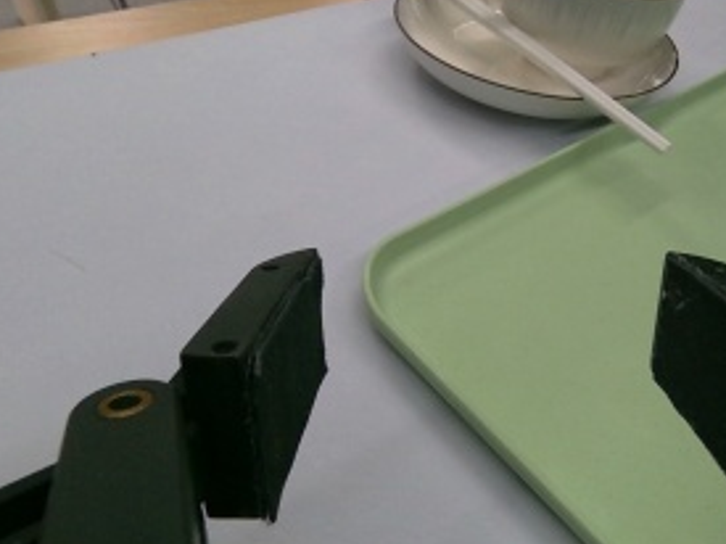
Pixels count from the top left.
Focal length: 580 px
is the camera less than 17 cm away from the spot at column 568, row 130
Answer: no
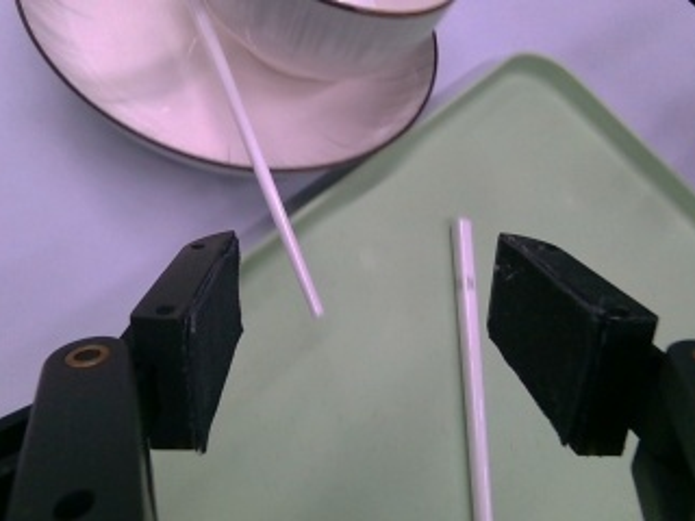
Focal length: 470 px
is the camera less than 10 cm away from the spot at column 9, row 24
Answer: no
